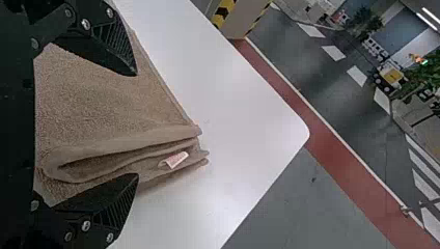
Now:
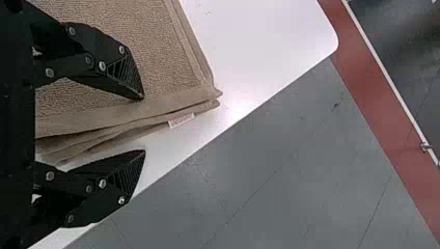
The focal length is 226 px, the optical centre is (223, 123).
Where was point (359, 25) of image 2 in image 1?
[313, 107]
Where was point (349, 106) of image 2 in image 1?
[324, 179]
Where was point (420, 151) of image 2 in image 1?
[402, 216]
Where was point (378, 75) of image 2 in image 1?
[341, 146]
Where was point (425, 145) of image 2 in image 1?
[405, 209]
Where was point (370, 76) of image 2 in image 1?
[335, 148]
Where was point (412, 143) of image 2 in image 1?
[392, 208]
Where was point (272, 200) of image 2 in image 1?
out of view
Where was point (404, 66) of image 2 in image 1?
[359, 137]
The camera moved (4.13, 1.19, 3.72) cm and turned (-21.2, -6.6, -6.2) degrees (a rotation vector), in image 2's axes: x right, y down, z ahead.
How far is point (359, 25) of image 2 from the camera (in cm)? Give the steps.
Same point in image 1: (313, 107)
Lens distortion: small
Corrected for the turn = (313, 107) rotated by (21.2, 6.6, 6.2) degrees = (362, 26)
Shift in x = 362 - 359 = 3 px, too small to triangulate
Depth by eye ~ 253.7 cm
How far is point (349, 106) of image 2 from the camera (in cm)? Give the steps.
Same point in image 1: (324, 179)
Lens distortion: small
Corrected for the turn = (324, 179) rotated by (21.2, 6.6, 6.2) degrees = (351, 107)
Shift in x = 351 - 349 = 2 px, too small to triangulate
Depth by eye ~ 196.7 cm
